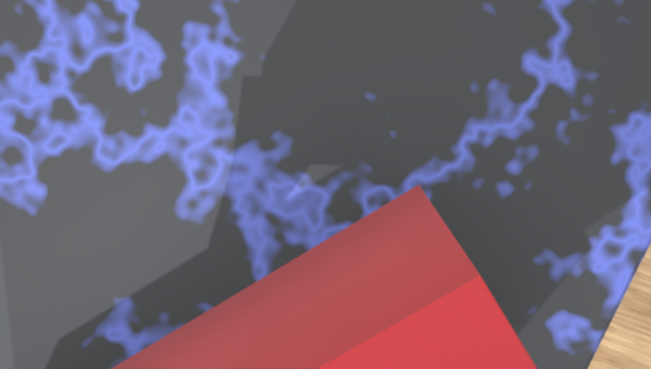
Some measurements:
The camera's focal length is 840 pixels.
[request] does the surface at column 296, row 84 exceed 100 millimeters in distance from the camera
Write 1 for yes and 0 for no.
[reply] 1
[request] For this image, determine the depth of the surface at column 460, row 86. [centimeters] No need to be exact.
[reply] 23
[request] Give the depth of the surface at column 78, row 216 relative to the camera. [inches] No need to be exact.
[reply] 9
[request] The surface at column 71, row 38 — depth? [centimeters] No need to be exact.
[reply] 22
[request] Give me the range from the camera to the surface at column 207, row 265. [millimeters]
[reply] 238
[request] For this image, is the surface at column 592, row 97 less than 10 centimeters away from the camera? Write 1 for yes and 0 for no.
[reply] 0
